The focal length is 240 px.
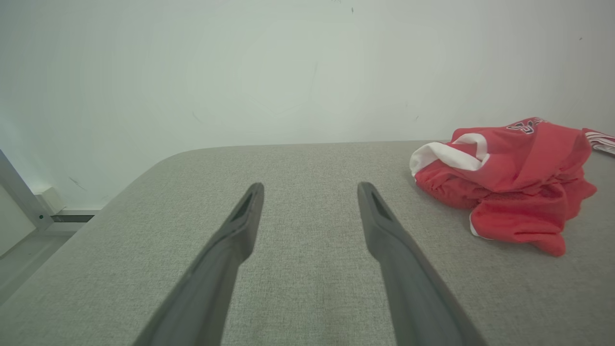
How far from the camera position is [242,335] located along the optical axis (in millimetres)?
180

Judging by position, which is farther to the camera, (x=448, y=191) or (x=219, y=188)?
(x=219, y=188)

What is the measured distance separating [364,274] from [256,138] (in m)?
0.52

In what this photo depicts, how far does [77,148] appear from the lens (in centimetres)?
66.4

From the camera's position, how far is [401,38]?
0.53 meters

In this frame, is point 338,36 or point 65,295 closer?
point 65,295

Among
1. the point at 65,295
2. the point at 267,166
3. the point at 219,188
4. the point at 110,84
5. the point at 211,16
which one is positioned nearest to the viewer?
the point at 65,295

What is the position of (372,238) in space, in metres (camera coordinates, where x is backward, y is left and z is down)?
(-0.091, -0.026, 0.022)

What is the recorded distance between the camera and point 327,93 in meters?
0.59

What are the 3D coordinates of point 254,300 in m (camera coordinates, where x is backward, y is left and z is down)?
(-0.200, 0.044, 0.101)

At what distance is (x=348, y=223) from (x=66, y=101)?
0.81 meters

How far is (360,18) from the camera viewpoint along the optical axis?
0.51 meters

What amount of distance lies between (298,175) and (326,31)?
38.1 centimetres

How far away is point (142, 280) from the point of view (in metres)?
0.22

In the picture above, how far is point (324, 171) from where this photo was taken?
14.20 inches

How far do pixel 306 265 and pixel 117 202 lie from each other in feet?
1.01

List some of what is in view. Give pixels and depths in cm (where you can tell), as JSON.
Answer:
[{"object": "garment", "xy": [509, 184], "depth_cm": 21.4}, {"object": "floor", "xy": [29, 245]}]

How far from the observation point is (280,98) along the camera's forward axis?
59.6 centimetres
